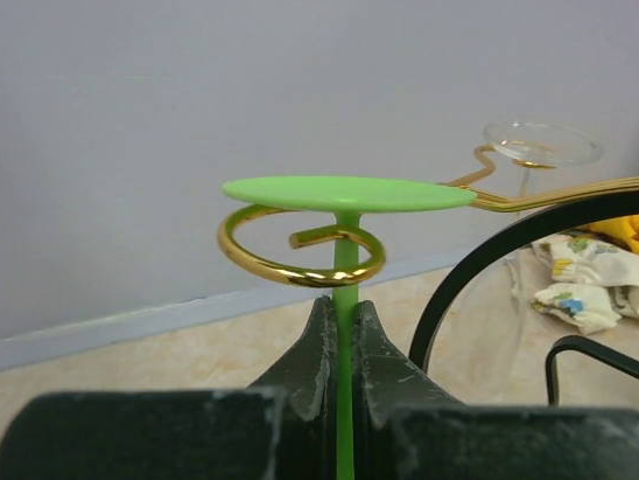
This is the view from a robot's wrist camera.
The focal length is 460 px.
Estimate the true distance between the spot at pixel (336, 60) and the spot at pixel (590, 96). A rough figure will do. 42 cm
So how far is the spot at pixel (202, 90) from the spot at pixel (310, 321)? A rough figure will do. 33 cm
depth from camera for the spot at pixel (590, 96)
A rough figure will do. 63 cm
Quick check: how far is the spot at pixel (7, 298) from the spot at pixel (454, 292)? A rough figure will do. 40 cm
